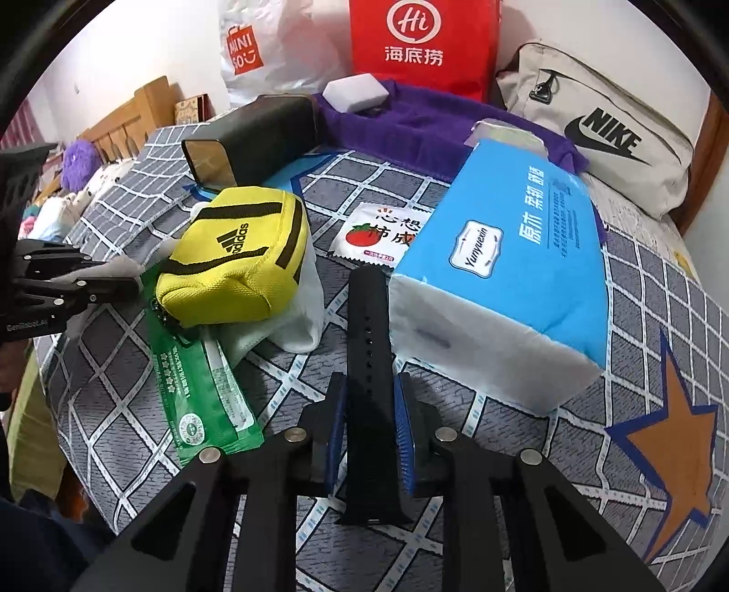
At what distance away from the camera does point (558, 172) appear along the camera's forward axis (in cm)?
13.5

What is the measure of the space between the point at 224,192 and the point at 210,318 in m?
0.099

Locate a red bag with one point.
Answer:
(424,46)

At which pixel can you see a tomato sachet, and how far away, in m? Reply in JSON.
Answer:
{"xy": [378, 237], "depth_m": 0.172}

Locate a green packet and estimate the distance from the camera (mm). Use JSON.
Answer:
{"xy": [205, 387], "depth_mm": 115}

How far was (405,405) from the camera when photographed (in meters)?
0.096

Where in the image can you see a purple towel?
(410, 123)

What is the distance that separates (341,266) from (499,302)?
0.340 ft

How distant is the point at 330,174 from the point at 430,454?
0.226 metres

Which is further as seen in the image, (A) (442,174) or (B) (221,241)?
(A) (442,174)

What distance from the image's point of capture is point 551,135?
0.852 ft

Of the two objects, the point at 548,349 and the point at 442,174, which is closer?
the point at 548,349

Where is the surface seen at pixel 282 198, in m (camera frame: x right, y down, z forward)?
(-0.054, -0.069, 0.157)

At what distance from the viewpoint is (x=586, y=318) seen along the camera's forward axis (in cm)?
8.0

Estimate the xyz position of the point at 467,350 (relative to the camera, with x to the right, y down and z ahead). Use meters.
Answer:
(0.038, 0.016, 0.104)

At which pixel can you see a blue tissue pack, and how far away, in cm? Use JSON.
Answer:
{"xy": [500, 268], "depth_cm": 9.0}

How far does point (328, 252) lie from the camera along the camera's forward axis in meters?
0.171

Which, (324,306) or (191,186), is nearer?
(324,306)

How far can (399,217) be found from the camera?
187mm

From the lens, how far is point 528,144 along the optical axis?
0.227m

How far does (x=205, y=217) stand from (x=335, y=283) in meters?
0.091

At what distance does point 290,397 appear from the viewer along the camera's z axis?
12.2 cm

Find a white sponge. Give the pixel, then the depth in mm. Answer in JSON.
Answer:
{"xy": [355, 93], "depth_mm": 289}
